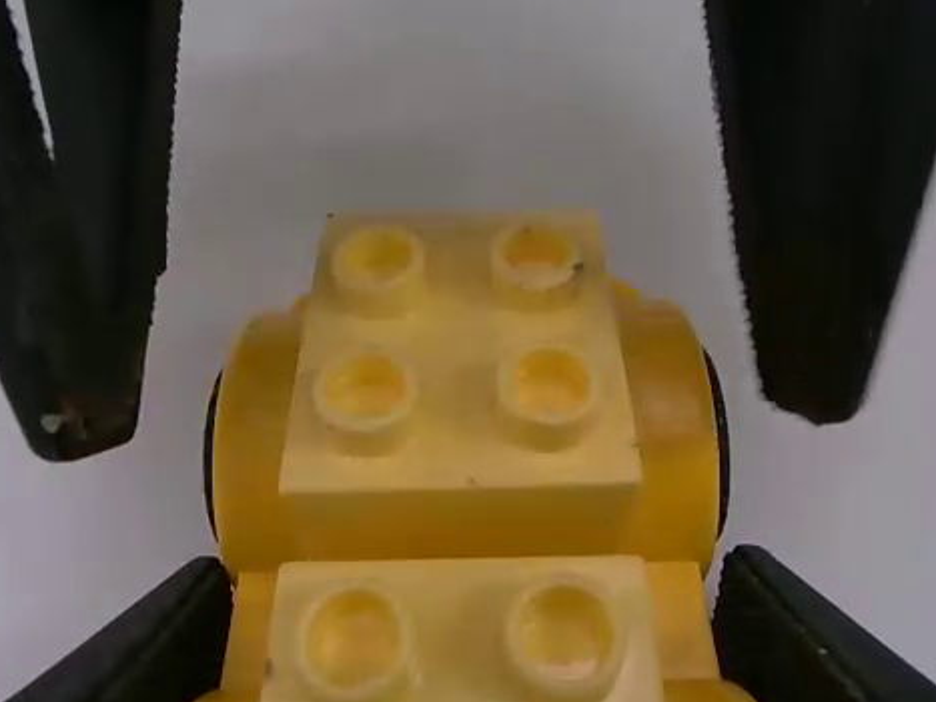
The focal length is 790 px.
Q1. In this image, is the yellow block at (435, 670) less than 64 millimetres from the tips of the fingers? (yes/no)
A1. Yes

